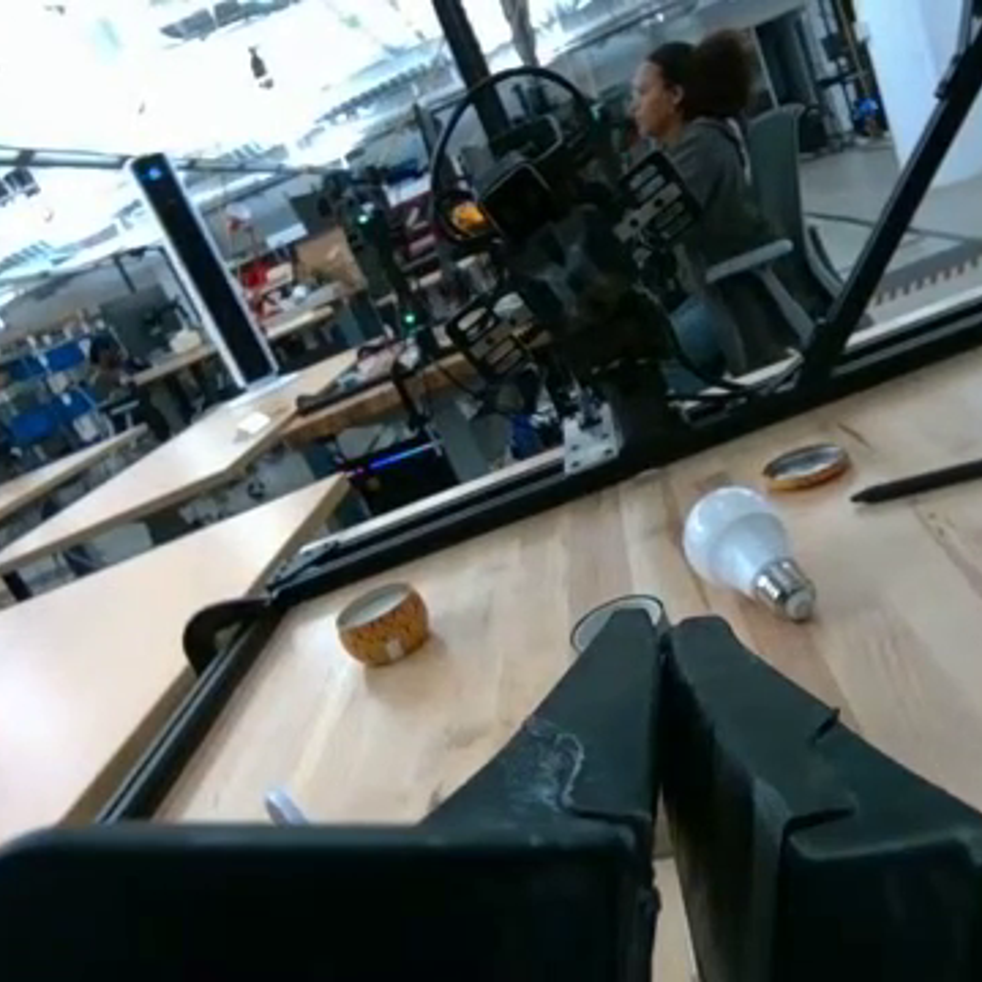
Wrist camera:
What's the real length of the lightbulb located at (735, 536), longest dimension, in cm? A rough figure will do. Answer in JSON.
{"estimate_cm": 7}
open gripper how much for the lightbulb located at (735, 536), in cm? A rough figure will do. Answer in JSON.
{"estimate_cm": 5}
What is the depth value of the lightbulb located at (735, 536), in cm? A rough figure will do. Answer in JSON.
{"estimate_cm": 48}
